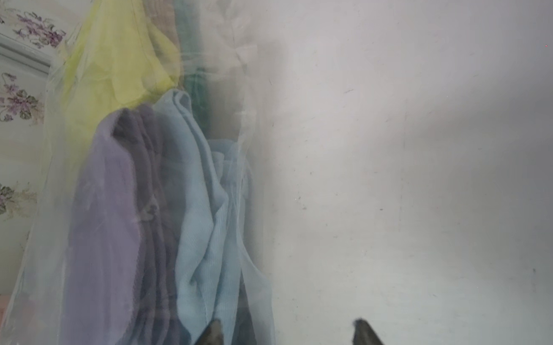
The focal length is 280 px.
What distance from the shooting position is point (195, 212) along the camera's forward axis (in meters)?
0.24

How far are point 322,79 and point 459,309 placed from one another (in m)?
0.19

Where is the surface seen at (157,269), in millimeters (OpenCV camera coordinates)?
(-85, 65, 206)

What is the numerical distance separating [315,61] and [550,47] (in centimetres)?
16.3

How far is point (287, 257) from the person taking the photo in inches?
9.28

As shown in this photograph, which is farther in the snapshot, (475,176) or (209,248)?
(209,248)

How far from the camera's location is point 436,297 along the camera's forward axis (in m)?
0.17

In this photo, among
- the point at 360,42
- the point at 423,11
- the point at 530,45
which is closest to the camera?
the point at 530,45

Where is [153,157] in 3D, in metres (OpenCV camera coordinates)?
(-0.107, -0.012, 0.251)

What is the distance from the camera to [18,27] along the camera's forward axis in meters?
0.64

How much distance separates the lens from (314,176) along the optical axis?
23.7 centimetres

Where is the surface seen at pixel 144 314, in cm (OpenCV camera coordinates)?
(-8.7, 8.8, 18.9)

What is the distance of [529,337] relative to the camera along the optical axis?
139 millimetres

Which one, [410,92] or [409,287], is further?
[410,92]

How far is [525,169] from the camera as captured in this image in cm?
15.4

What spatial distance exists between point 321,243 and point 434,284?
7.9 centimetres

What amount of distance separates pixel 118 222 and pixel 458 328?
9.26 inches

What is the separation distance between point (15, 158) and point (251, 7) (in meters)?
0.68

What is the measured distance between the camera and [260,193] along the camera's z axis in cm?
26.8

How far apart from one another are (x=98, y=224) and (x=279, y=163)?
0.519 feet

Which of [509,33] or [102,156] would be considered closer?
[509,33]

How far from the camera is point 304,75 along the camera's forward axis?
269 mm

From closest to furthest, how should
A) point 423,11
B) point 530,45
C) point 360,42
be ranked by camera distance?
point 530,45, point 423,11, point 360,42
